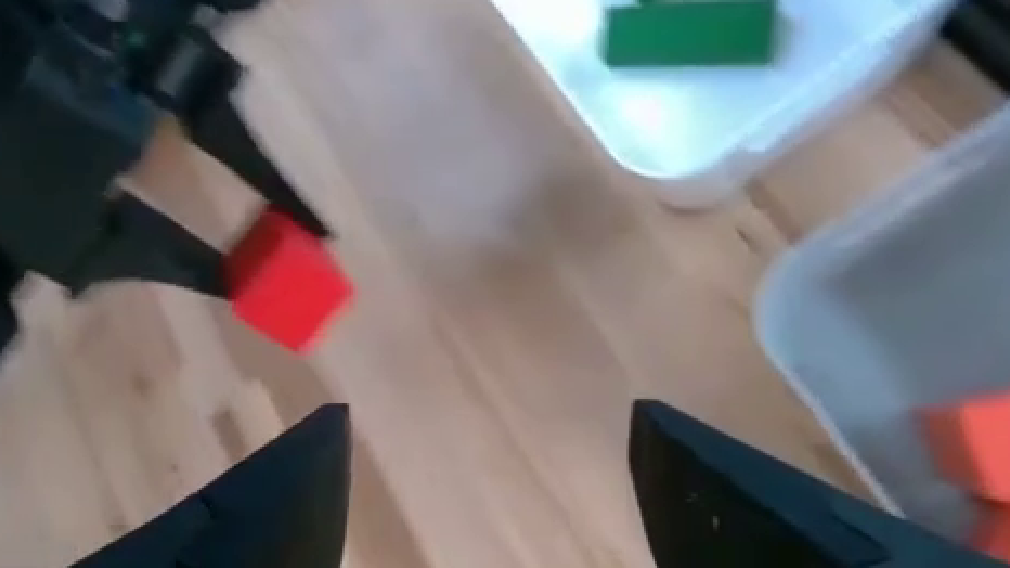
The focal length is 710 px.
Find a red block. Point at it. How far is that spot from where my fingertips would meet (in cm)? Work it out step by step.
Where the fingertips would meet: pixel (497, 431), depth ≈ 10.9 cm
Red block: pixel (285, 278), depth ≈ 23.0 cm
Ahead = object depth - fingertip depth = 23.0 - 10.9 = 12.1 cm
Right of the fingertips ≈ -5.8 cm
Down from the fingertips ≈ -2.9 cm
Distance = sqrt(ahead^2 + right^2 + down^2) = sqrt(12.1^2 + (-5.8)^2 + (-2.9)^2) = 13.7 cm
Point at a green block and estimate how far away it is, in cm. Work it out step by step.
Pixel: (670, 33)
Edges: (603, 34), (774, 31)
Size in pixels = sqrt((774 - 603)^2 + (34 - 31)^2) = 171 px
Real size ≈ 7.4 cm
Distance from the camera = focal length * real size / size in pixels = 710 * 7.4 / 171 = 30.7 cm
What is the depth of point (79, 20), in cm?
17.4
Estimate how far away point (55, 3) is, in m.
0.167
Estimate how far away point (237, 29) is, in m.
0.456
